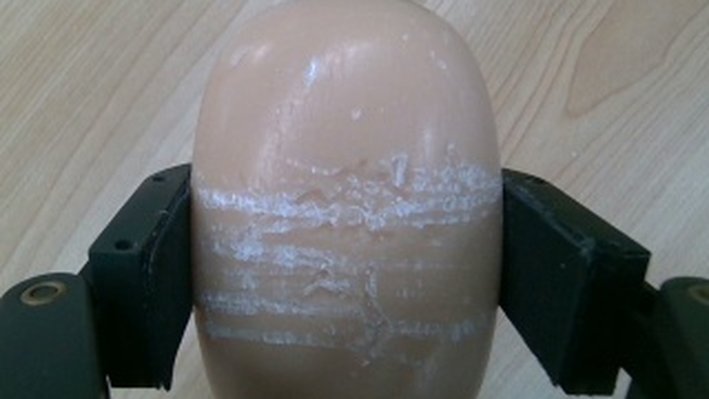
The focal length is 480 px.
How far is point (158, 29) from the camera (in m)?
0.167
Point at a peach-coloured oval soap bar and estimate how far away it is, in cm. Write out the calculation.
Position in the image: (346, 176)
Edge pixels: (193, 226), (499, 226)
Apparent size = 499 - 193 = 306 px
Physical size: about 4.9 cm
Depth = focal length * physical size / apparent size = 480 * 4.9 / 306 = 7.7 cm
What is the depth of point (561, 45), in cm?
15.3
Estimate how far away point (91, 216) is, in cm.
16.4
